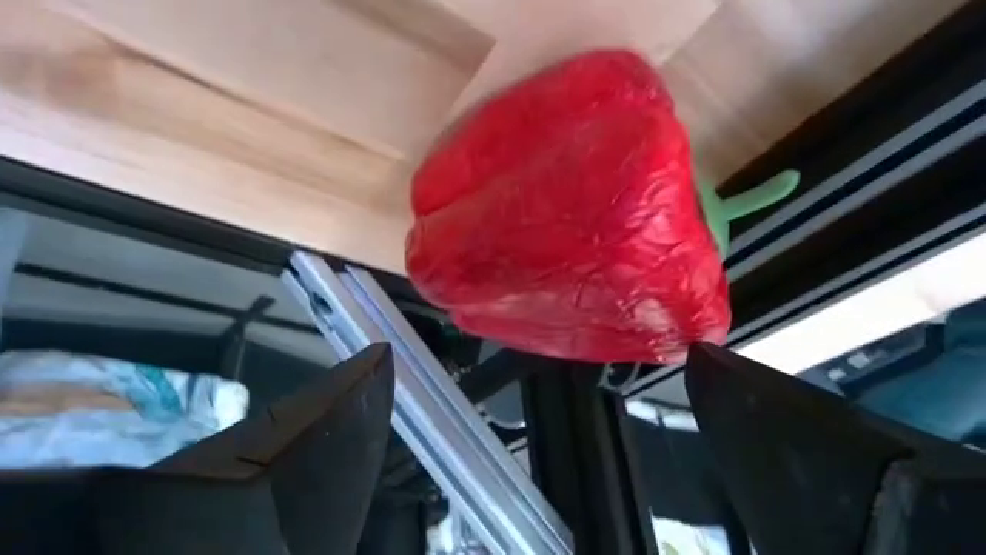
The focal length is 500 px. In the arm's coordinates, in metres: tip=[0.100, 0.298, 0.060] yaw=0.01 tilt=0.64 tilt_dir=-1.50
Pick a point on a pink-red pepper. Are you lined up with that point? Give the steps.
Pink-red pepper: pixel (564, 208)
Going straight down, the gripper lands at: (546, 318)
Error right in the picture ~ 0.004 m
Error up in the picture ~ 0.022 m
Picture right, in the arm's axes = (cos(yaw), sin(yaw)) = (cos(0.01), sin(0.01)) = (1.000, 0.010)
Picture up, in the arm's axes = (-sin(yaw), cos(yaw)) = (-0.010, 1.000)
Move = error right * picture right + error up * picture up = 0.004 * (1.000, 0.010) + 0.022 * (-0.010, 1.000) = (0.004, 0.022) m
Target = tip + move = (0.100, 0.298) + (0.004, 0.022) = (0.104, 0.320) m
Distance to move = sqrt(0.004**2 + 0.022**2) = 0.022 m
Lined up (within 0.02 m)? 0.022 >= 0.02, so no
